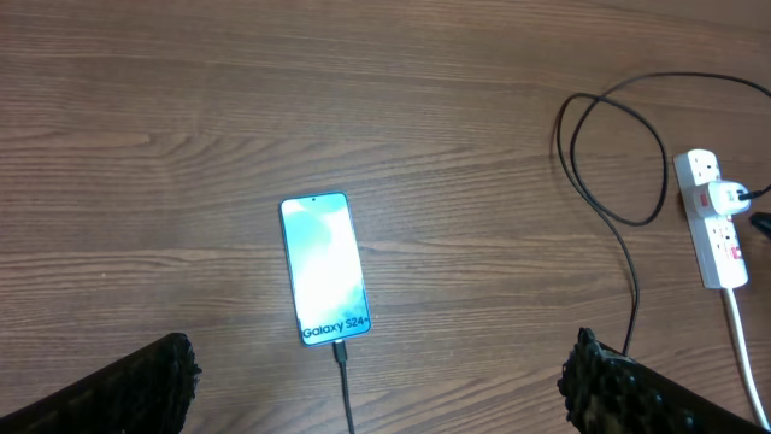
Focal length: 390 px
Relative to my fingers, the phone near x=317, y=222 is on my left.
Measured along the approach axis, the fingertips are short of the phone by 0.312 m.
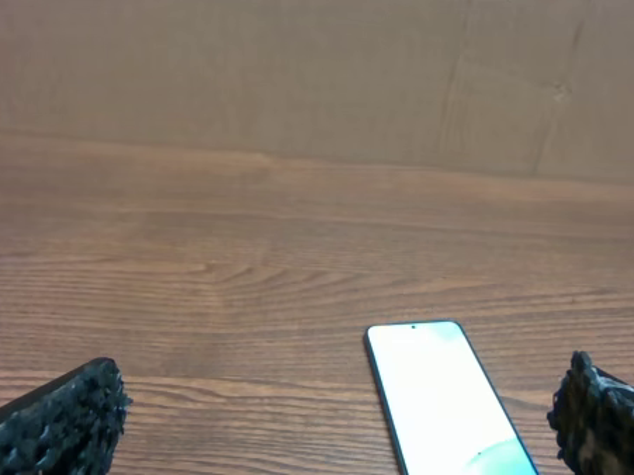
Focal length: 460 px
Relative to my fingers, the phone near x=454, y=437 is on my right.
Measured along the approach axis, the fingertips are short of the phone by 0.113 m.
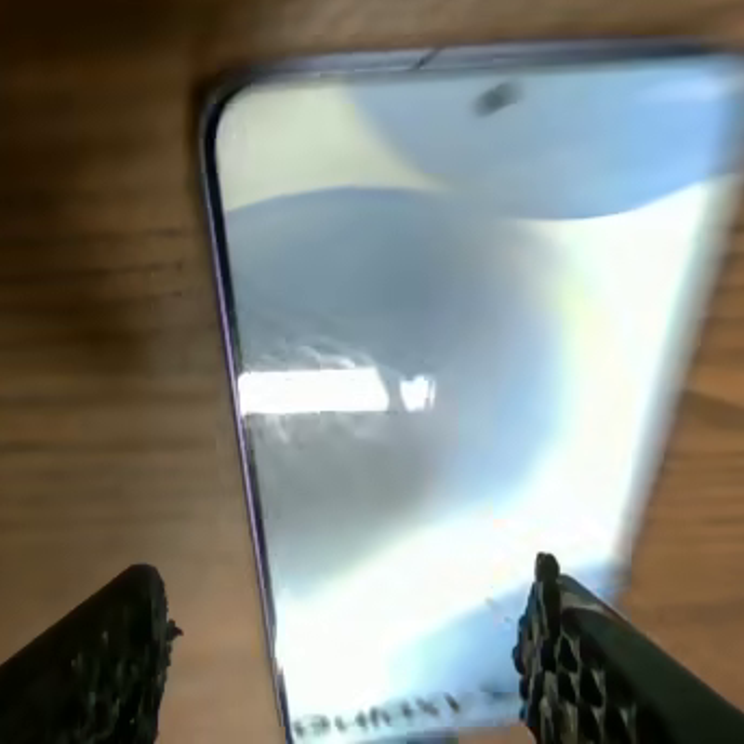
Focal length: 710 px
Relative to my fingers, the phone is on my right.
Measured along the approach axis, the fingertips are short of the phone by 0.026 m.
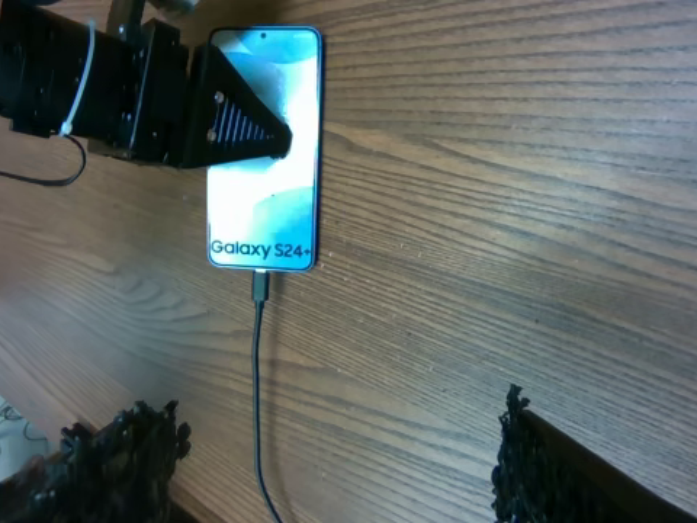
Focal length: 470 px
Relative to my fingers, the phone is on my left.
Measured along the approach axis, the fingertips are short of the phone by 0.243 m.
